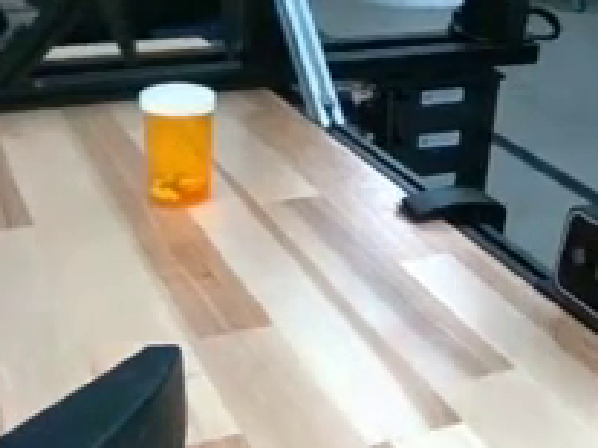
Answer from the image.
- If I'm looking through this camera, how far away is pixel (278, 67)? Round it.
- roughly 0.80 m
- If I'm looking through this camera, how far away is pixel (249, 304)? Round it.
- roughly 0.48 m
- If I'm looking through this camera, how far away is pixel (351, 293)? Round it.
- roughly 0.49 m
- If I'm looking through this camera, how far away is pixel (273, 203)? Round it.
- roughly 0.59 m
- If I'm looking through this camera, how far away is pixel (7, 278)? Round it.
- roughly 0.49 m
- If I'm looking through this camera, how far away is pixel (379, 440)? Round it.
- roughly 0.38 m
